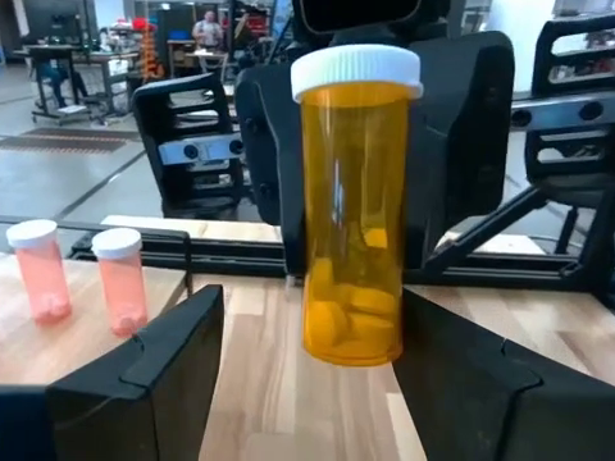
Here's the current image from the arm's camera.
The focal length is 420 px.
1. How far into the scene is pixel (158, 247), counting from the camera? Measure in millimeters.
Roughly 621 mm from the viewpoint.
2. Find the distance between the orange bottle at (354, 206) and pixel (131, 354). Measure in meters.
roughly 0.051 m
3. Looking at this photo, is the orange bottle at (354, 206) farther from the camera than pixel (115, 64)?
no
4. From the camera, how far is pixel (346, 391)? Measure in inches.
Its depth is about 16.1 in.
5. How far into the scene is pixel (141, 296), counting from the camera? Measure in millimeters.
That's 246 mm.
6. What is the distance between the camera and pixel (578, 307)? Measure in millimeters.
About 565 mm from the camera.
